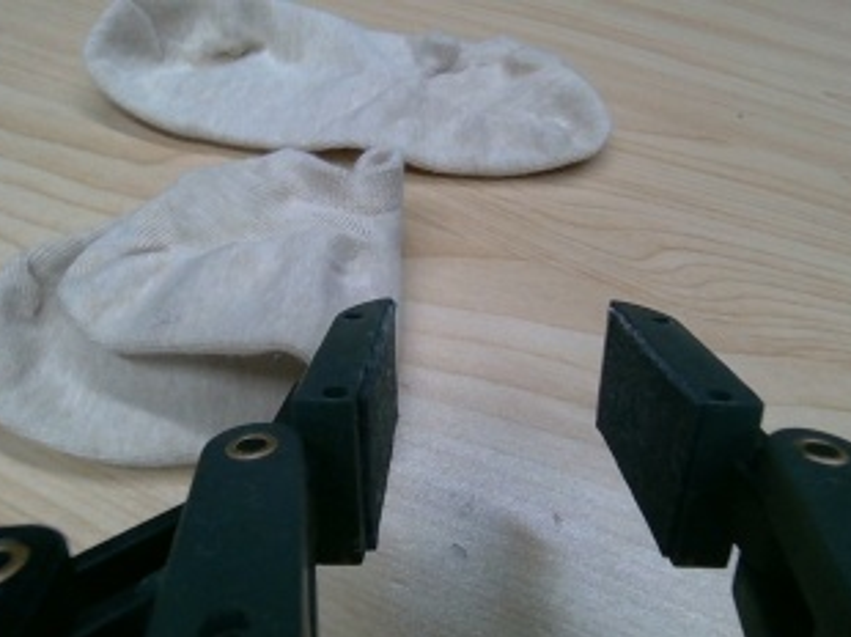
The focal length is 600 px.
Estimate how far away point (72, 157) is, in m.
0.183
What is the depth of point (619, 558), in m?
0.125
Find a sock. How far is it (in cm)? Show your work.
Pixel: (262, 75)
Opposite edges: (86, 50), (608, 118)
Size in pixels = sqrt((608 - 86)^2 + (118 - 50)^2) = 526 px
Real size: about 17.2 cm
Depth = focal length * real size / size in pixels = 600 * 17.2 / 526 = 19.6 cm
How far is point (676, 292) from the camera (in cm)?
17.3
